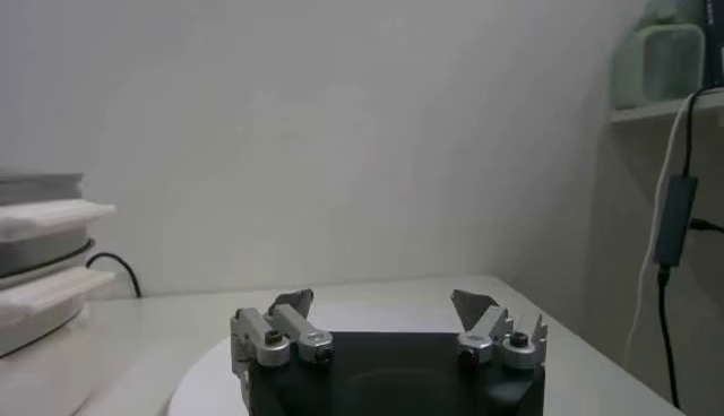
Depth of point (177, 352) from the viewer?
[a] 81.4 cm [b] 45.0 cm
b
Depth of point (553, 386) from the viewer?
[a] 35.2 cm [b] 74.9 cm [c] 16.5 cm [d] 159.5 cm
a
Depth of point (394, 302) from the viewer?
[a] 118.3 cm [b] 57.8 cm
b
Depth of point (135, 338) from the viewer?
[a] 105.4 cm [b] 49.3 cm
b
